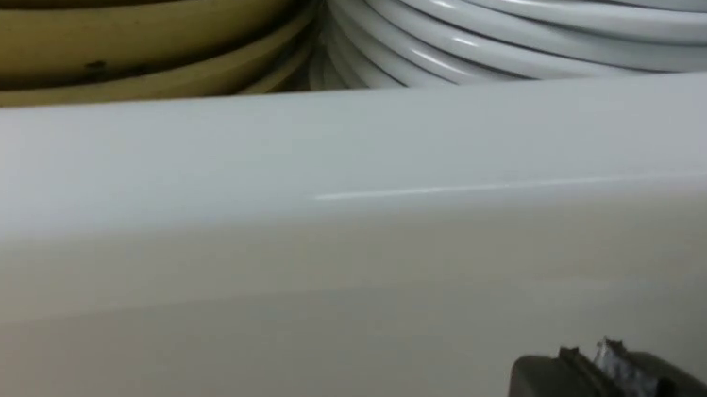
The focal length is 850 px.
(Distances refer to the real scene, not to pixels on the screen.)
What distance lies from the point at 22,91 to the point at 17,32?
0.061 ft

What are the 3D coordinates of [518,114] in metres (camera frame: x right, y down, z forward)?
(0.029, -0.015, 0.157)

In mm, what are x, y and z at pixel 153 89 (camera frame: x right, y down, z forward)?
(-53, -29, 223)

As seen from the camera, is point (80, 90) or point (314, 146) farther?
point (80, 90)

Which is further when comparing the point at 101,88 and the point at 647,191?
the point at 101,88

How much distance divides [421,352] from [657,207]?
0.187ft

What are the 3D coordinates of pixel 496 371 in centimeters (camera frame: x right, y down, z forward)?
(3.2, 3.9, 19.7)

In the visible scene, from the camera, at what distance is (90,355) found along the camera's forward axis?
6.13 inches

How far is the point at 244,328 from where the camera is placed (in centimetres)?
16.0

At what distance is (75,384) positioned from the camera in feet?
0.536

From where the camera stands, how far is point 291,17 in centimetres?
26.4

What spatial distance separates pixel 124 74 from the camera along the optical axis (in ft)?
0.720

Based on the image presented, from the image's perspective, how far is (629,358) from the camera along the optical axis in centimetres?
11.5

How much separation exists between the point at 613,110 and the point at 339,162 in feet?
0.174

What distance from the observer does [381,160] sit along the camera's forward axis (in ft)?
0.474

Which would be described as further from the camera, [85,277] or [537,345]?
[537,345]

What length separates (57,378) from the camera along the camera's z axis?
0.525 feet

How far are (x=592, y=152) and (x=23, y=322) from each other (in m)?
0.103

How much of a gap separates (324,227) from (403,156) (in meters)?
0.019

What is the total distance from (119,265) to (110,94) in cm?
9.3

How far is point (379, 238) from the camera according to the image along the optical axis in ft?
0.471
